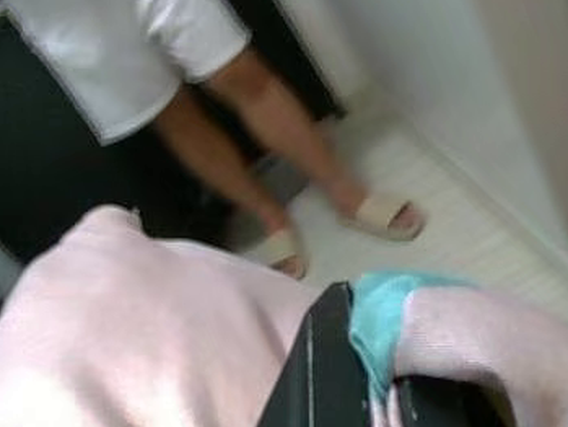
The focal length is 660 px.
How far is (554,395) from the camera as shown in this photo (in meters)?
0.07

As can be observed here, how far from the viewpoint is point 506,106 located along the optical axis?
2.956 ft

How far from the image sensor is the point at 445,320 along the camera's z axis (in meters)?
0.07

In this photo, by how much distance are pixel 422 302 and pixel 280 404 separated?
0.82 inches

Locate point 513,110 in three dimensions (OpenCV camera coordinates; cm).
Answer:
(31.4, -14.1, 88.9)

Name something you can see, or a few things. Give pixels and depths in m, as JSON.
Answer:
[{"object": "fabric", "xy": [472, 356], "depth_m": 0.072}]

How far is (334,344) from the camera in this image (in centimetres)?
8.2

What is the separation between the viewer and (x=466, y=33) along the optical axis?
89.4 cm

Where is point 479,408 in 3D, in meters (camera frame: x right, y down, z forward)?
(0.023, 0.023, 0.075)

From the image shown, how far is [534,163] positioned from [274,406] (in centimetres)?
91.7

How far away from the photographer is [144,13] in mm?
1265

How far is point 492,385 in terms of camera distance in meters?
0.07

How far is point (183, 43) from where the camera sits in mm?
1290
